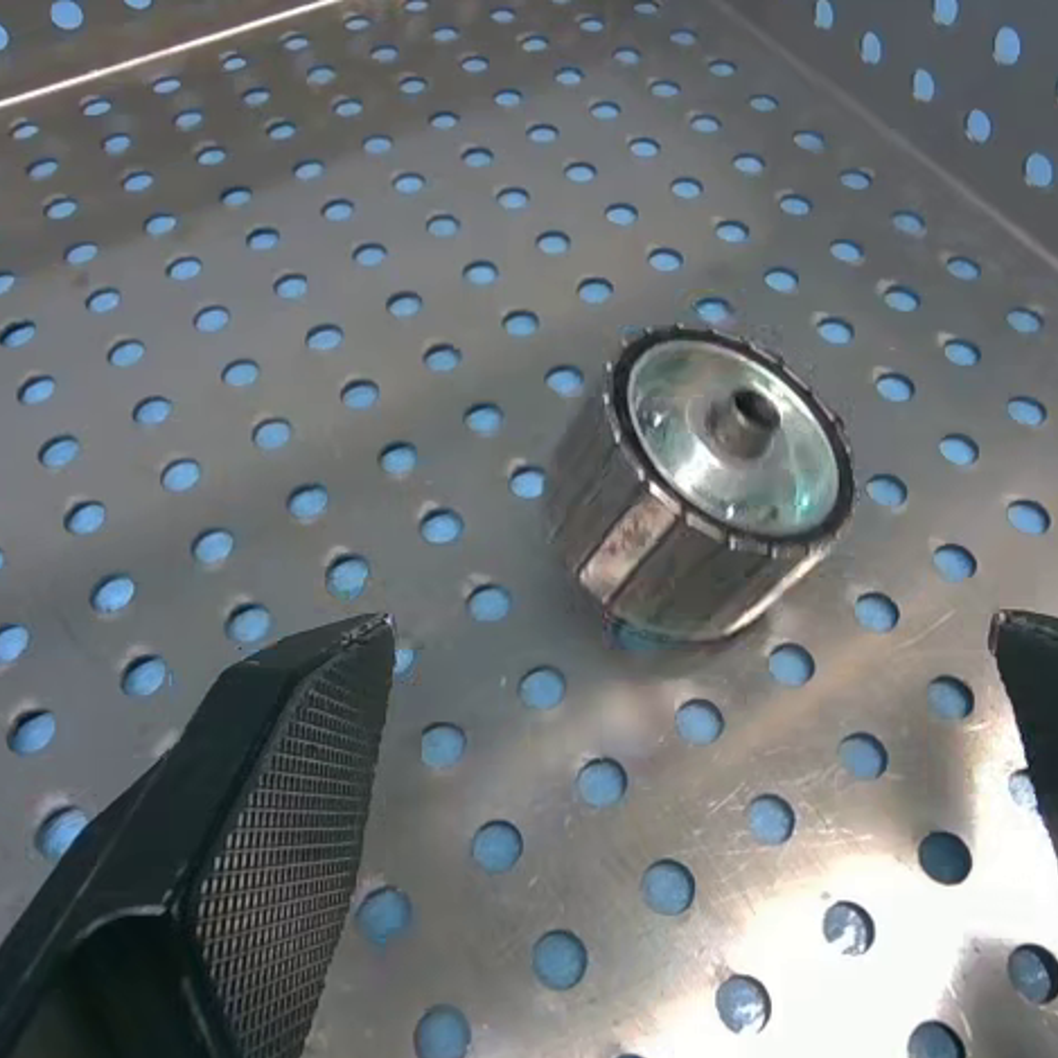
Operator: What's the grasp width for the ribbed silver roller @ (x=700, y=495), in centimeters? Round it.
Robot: 4 centimeters
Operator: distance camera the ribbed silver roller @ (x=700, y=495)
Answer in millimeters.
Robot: 105 millimeters
